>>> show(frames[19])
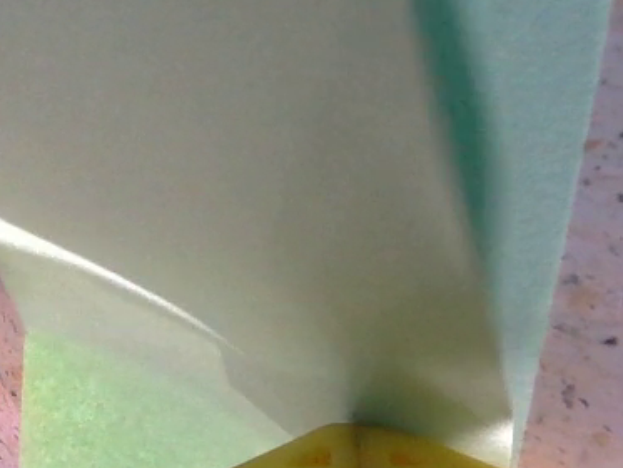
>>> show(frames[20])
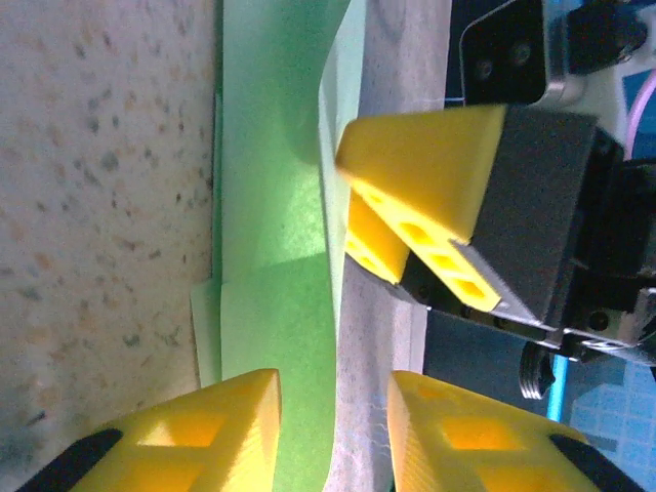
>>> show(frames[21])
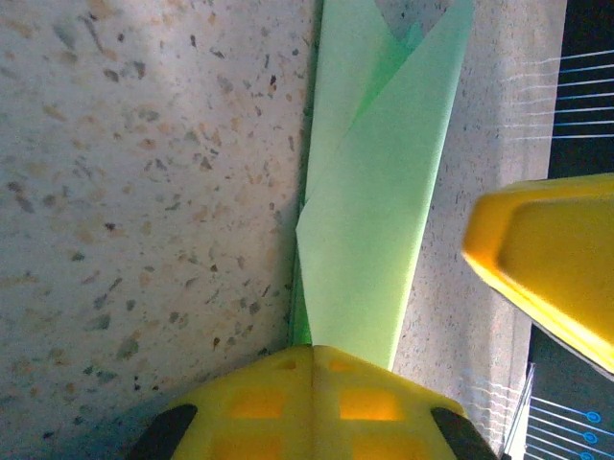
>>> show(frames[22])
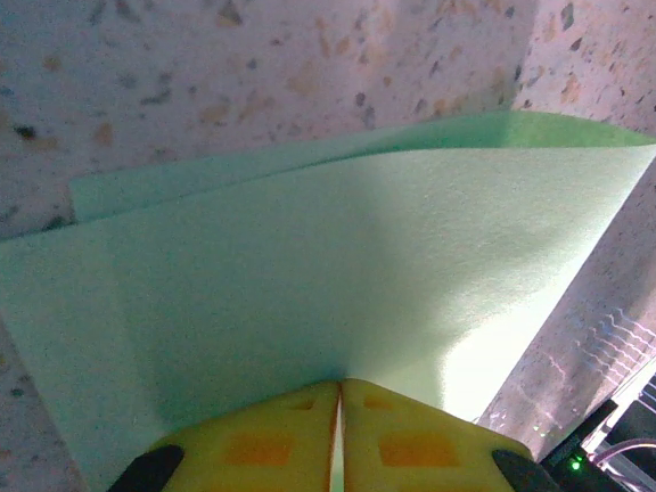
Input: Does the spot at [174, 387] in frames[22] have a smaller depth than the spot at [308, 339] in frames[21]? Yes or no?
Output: yes
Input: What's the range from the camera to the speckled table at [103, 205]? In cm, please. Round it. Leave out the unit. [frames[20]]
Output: 7
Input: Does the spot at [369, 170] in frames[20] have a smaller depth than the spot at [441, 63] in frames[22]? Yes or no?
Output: no
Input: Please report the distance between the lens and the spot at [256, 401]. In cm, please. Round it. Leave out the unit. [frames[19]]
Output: 10
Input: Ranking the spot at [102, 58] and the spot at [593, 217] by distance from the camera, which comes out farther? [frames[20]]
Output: spot at [593, 217]
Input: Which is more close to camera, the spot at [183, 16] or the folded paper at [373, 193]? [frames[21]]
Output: spot at [183, 16]
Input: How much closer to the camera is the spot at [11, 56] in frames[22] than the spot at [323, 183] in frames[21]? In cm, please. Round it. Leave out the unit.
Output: 6
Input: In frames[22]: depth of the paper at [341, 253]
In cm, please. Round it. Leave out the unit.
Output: 7
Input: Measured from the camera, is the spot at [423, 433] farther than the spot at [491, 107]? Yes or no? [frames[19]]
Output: yes
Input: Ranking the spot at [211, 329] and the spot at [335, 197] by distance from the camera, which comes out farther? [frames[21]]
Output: spot at [335, 197]
